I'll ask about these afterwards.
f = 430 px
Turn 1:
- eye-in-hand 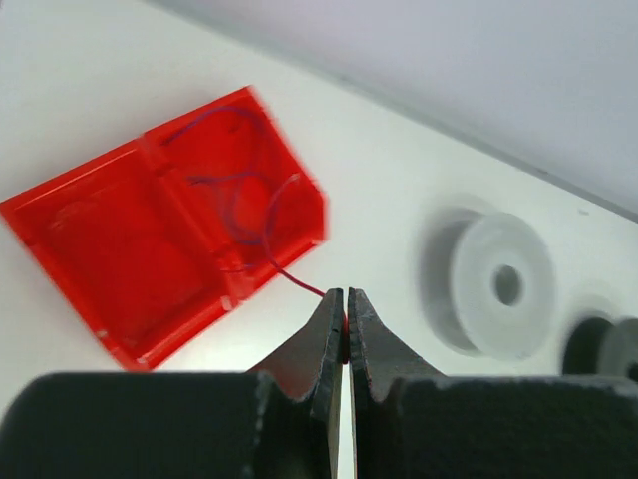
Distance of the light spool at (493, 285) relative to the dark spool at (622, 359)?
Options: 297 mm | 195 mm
297 mm
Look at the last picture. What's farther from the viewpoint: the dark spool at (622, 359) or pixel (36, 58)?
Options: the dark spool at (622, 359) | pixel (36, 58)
the dark spool at (622, 359)
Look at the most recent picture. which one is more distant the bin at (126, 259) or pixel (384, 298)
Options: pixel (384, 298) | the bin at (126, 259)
pixel (384, 298)
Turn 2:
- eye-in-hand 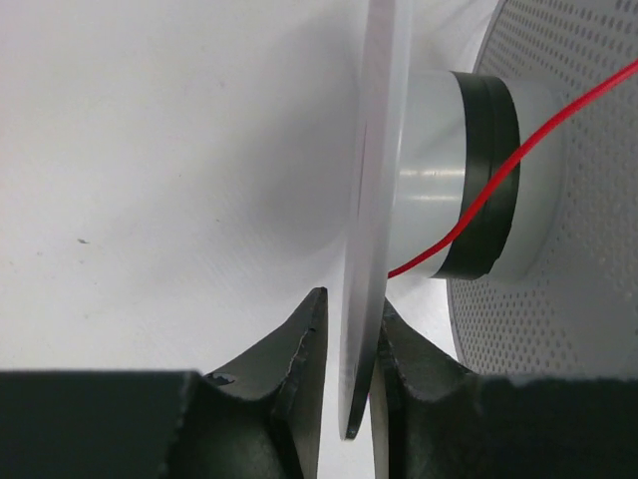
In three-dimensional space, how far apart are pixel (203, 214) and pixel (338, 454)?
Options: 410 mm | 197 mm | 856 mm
197 mm
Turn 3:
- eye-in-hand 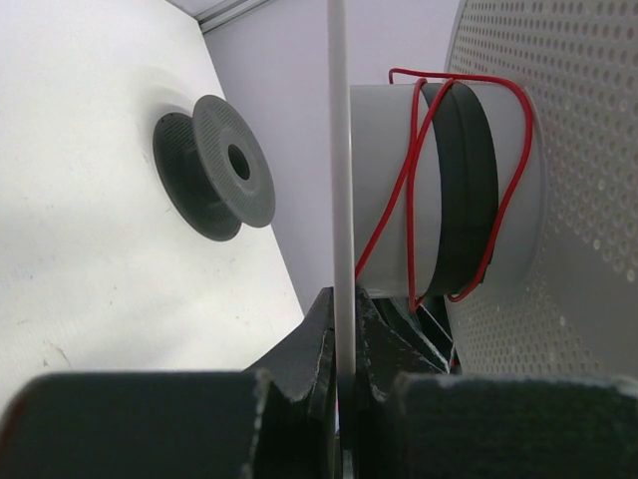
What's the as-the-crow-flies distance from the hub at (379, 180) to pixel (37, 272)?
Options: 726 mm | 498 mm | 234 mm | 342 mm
342 mm
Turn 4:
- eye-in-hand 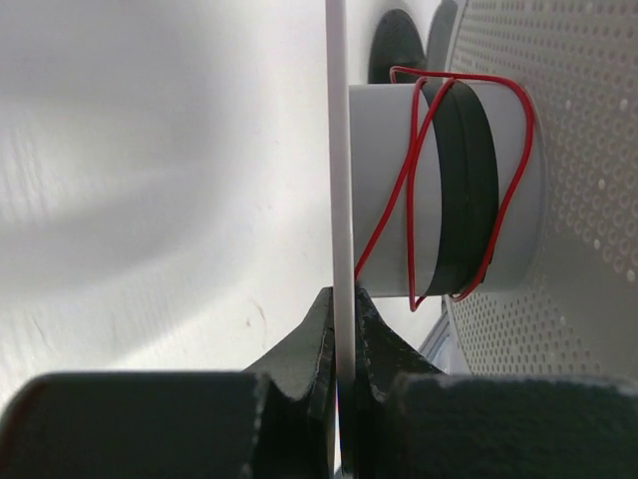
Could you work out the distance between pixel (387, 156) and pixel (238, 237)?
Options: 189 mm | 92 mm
189 mm
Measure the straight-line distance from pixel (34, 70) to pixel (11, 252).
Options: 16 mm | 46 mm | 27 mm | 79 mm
79 mm
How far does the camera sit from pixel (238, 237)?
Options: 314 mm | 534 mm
314 mm
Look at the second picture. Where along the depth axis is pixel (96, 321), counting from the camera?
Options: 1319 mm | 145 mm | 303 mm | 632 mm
303 mm
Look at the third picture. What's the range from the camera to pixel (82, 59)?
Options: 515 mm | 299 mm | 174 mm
515 mm
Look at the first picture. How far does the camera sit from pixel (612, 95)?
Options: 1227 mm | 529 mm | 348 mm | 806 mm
529 mm
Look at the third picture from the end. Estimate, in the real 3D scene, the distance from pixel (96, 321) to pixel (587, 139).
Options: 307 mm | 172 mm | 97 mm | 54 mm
307 mm
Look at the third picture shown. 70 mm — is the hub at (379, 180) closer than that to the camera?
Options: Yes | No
No
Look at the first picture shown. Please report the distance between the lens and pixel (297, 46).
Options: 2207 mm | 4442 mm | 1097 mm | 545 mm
545 mm
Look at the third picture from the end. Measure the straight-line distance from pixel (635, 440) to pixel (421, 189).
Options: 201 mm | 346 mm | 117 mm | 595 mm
117 mm
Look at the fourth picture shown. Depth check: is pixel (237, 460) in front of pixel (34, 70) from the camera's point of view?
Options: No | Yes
Yes
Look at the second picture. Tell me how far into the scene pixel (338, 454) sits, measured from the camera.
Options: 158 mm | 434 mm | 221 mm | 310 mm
310 mm
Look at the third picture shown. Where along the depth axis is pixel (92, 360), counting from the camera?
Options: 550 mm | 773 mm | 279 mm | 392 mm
392 mm
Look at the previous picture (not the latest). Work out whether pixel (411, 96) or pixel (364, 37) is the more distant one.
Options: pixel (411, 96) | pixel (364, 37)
pixel (364, 37)
